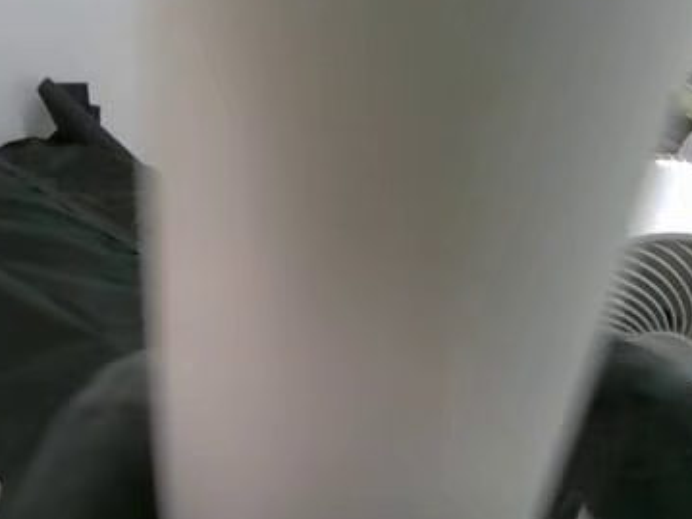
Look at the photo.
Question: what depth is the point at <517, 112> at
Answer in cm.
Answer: Somewhere near 5.4 centimeters.

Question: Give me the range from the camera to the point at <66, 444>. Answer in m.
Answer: Approximately 0.062 meters.

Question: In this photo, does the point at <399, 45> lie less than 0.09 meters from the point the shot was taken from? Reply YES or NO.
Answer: YES

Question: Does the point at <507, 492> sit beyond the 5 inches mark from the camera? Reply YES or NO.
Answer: NO

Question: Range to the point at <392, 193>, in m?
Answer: I'd estimate 0.056 meters.

